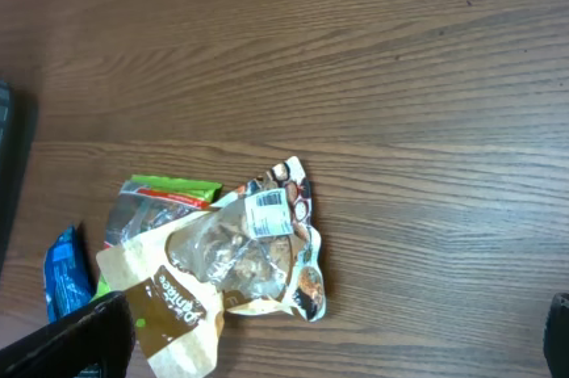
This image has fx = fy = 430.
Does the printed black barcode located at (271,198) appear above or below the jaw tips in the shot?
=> Above
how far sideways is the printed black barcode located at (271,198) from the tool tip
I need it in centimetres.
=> Left: 6.3 centimetres
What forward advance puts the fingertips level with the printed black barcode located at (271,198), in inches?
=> 11.0 inches
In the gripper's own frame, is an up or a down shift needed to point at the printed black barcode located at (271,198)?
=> Down
